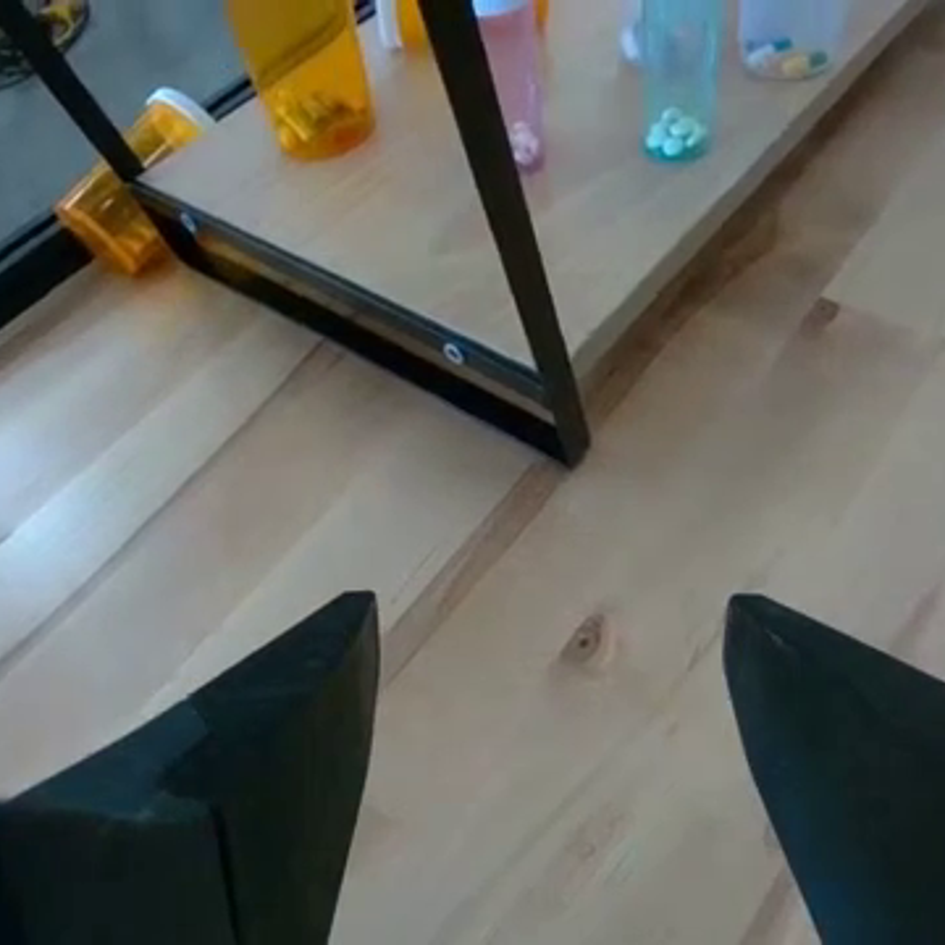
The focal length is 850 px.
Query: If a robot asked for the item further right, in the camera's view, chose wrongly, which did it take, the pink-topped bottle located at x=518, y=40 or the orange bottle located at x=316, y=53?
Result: the orange bottle
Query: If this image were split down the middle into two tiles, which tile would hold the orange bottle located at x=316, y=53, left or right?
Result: left
